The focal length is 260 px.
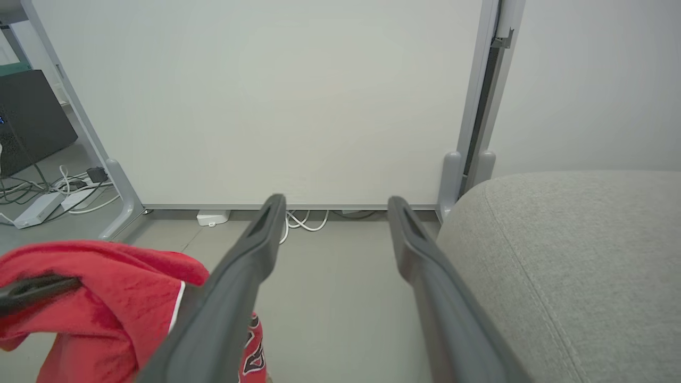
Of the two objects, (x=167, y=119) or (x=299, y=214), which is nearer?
(x=167, y=119)

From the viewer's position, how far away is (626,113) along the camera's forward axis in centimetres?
55.6

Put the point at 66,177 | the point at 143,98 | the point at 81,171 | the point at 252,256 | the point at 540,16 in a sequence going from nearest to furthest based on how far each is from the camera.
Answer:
the point at 252,256
the point at 540,16
the point at 143,98
the point at 66,177
the point at 81,171

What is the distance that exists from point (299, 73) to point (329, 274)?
0.491 metres

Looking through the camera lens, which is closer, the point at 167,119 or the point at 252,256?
the point at 252,256

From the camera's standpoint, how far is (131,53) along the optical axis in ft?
1.926

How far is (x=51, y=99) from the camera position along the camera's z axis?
5.094 feet

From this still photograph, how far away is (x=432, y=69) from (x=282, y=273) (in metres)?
0.601

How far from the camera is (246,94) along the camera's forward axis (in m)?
0.618

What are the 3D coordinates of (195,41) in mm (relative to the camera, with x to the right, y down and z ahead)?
(-317, -326, 562)

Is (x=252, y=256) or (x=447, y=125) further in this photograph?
(x=447, y=125)

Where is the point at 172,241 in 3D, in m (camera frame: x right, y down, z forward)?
(-0.524, 0.165, 0.809)

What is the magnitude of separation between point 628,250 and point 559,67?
1.614 ft

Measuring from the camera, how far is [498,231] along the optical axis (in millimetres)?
284

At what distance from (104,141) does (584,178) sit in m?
1.085

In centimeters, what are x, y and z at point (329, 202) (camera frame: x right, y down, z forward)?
(-2.9, 4.0, 77.6)

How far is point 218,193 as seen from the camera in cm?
79.4

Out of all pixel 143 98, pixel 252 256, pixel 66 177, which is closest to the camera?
pixel 252 256

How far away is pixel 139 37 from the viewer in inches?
22.30

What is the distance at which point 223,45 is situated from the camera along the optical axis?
0.562 meters

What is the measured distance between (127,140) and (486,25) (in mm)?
933

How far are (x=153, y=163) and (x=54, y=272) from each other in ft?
2.453

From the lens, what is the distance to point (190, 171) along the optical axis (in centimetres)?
75.8
